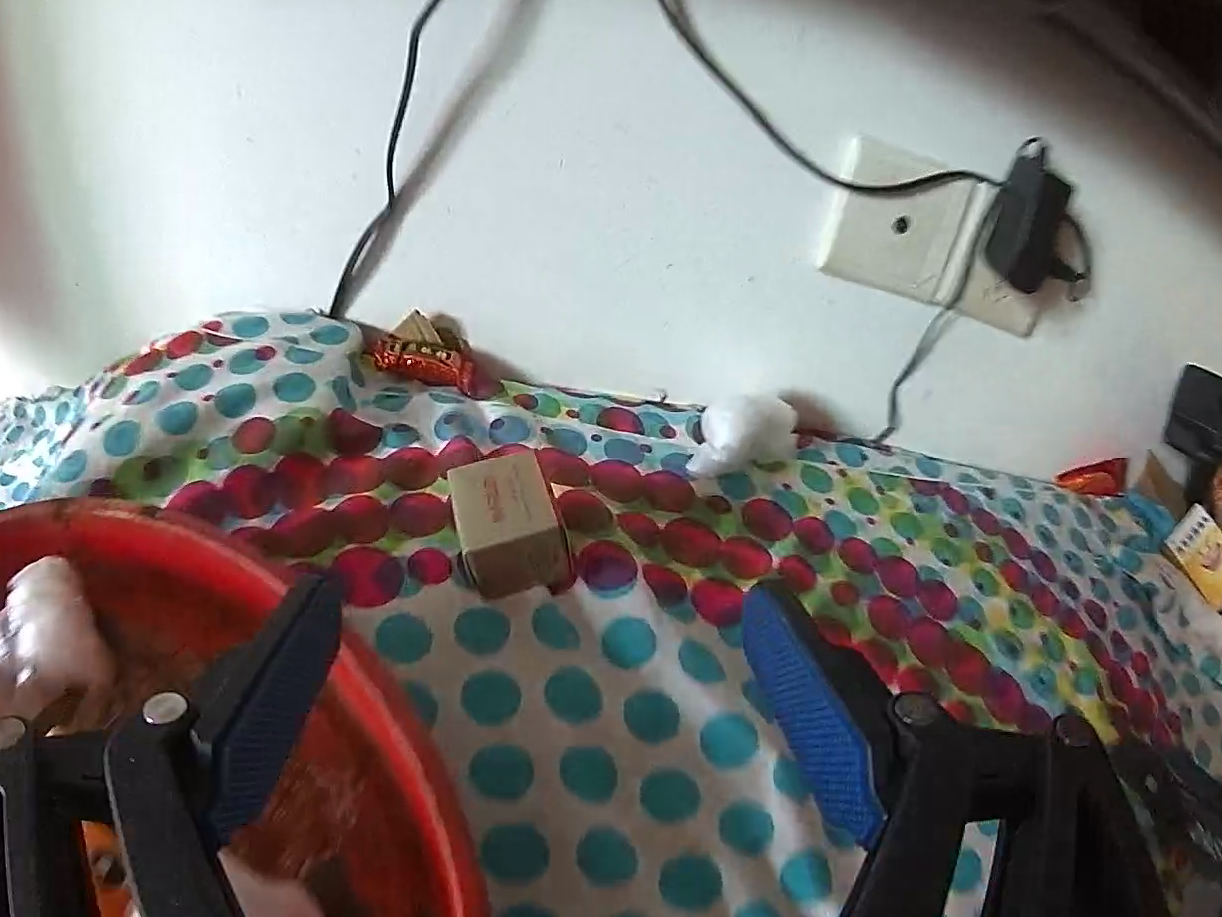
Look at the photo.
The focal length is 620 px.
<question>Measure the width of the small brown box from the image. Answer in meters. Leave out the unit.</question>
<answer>0.042</answer>
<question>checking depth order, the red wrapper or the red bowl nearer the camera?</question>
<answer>red bowl</answer>
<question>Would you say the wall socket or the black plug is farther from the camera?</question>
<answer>wall socket</answer>
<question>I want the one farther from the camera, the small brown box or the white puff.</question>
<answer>white puff</answer>
